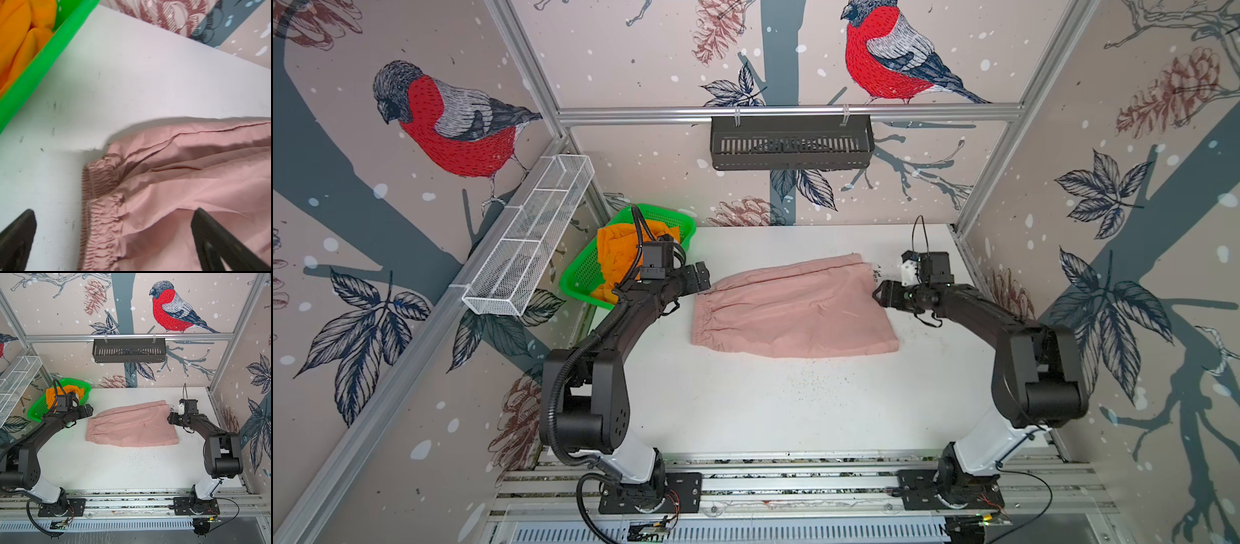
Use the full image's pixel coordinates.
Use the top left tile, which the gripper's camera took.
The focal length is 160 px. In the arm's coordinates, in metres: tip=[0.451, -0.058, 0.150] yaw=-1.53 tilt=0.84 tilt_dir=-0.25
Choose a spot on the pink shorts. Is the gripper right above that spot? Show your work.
Pink shorts: pixel (219, 183)
Spot straight below the gripper: (80, 198)
Gap right in the picture ≈ 0.200 m
Gap up in the picture ≈ 0.017 m
Picture right, in the arm's axes = (cos(yaw), sin(yaw)) = (cos(-1.53), sin(-1.53)) = (0.041, -0.999)
Picture up, in the arm's axes = (-sin(yaw), cos(yaw)) = (0.999, 0.041)
Move = gap right × picture right + gap up × picture up = 0.200 × (0.041, -0.999) + 0.017 × (0.999, 0.041) = (0.025, -0.199) m
Goal = tip + move = (0.451, -0.058) + (0.025, -0.199) = (0.476, -0.257) m
Distance to move = √(0.025² + (-0.199)²) = 0.201 m
Lined up (within 0.02 m)? 0.201 ≥ 0.02, so no
